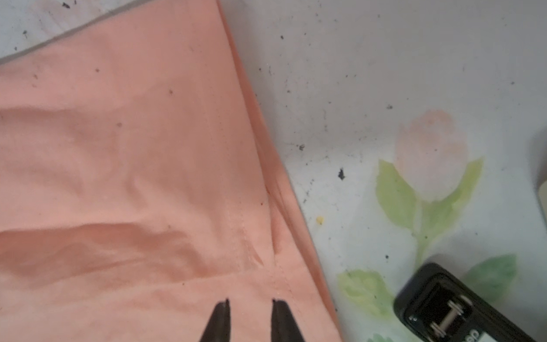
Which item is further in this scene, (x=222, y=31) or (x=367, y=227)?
(x=367, y=227)

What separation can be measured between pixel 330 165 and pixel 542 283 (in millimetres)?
140

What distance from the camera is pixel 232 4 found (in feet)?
0.453

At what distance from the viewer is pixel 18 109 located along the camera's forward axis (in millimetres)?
133

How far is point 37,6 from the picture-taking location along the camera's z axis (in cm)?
12.8

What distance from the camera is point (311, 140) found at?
0.509 feet

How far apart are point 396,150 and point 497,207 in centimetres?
6.5

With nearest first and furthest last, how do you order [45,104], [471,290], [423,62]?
[45,104], [423,62], [471,290]

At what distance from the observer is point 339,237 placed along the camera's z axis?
167 mm

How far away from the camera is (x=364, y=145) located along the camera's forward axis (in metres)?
0.159

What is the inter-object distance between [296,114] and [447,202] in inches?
3.73

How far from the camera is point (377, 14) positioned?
0.147 meters

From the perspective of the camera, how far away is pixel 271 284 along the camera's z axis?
0.546 feet

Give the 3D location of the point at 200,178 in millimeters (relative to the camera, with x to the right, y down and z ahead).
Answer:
(-38, 3, 151)

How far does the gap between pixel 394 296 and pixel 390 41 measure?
0.429ft

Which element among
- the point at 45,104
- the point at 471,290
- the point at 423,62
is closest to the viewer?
the point at 45,104

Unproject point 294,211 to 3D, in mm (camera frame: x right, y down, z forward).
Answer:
(11, 20, 162)

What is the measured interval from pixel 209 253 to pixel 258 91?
3.33 inches

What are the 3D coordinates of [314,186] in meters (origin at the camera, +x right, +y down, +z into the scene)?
(0.021, 0.008, 0.160)

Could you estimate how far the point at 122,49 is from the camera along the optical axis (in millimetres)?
133

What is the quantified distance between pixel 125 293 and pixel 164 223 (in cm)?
4.3

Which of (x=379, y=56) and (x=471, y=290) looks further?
(x=471, y=290)

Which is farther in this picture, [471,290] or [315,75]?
[471,290]
